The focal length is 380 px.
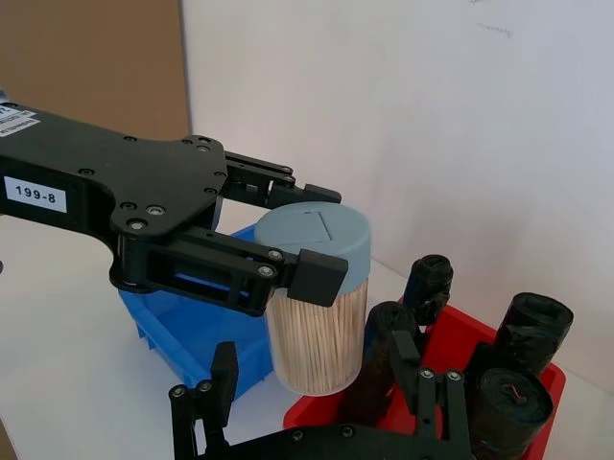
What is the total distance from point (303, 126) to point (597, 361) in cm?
51.2

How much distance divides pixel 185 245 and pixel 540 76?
415mm

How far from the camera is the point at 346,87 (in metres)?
0.542

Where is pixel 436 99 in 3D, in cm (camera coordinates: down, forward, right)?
(-16.2, 46.2, 16.2)

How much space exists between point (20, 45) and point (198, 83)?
29.3cm

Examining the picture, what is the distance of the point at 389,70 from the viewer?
0.488 meters

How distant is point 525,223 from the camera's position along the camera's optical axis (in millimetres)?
444

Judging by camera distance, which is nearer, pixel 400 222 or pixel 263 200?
pixel 263 200

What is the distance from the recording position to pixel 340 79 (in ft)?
1.783

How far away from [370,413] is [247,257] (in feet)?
0.864

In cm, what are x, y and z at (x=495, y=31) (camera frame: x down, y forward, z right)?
(-21.0, 39.4, 20.0)

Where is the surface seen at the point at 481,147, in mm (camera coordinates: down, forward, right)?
(-99, 447, 209)

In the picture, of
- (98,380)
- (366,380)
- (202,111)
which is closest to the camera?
(366,380)

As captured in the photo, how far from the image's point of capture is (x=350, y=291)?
155 millimetres

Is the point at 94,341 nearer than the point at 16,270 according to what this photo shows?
Yes

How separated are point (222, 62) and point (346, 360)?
66.6 cm

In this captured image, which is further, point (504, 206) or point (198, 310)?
point (198, 310)

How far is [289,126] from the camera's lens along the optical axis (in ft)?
2.123

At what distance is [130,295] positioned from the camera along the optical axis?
0.408 metres

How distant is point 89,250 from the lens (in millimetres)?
570

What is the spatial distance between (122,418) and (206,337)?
0.123 m

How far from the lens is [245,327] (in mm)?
485

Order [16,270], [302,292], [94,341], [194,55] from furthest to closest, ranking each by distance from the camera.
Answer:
1. [194,55]
2. [16,270]
3. [94,341]
4. [302,292]
